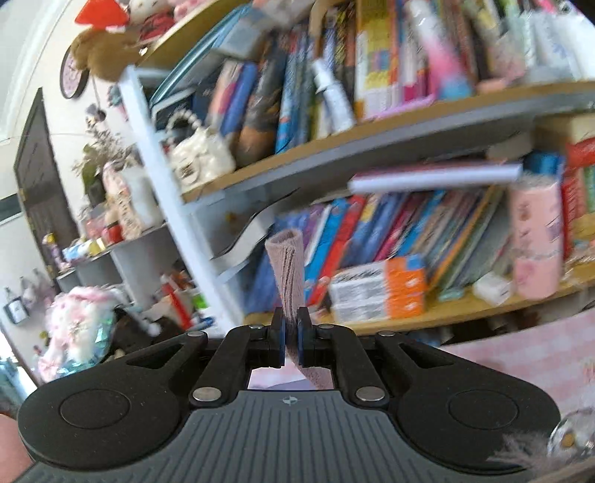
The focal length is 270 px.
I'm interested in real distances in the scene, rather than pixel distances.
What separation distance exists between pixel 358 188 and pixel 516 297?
29.5 centimetres

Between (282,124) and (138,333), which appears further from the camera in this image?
(138,333)

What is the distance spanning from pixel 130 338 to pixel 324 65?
669 mm

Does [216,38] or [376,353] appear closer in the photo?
[376,353]

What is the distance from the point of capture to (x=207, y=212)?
1.818ft

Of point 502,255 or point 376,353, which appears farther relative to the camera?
point 502,255

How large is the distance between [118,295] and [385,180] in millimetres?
652

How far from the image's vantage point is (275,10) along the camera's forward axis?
0.293m

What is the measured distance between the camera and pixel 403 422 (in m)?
0.046

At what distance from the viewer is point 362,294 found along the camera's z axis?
407 millimetres

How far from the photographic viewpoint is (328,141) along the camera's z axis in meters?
0.328

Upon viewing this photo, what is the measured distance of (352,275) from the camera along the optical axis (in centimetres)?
42.6

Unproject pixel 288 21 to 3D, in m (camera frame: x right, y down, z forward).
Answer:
(0.002, -0.352, 0.326)

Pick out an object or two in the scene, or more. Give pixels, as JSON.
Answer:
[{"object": "ribbed cuff", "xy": [286, 268]}]

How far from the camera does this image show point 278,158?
1.192ft

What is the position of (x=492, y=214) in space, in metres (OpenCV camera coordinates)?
(0.306, -0.050, 0.331)

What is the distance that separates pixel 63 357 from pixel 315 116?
758 mm

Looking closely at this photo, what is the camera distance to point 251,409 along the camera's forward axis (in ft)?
0.173
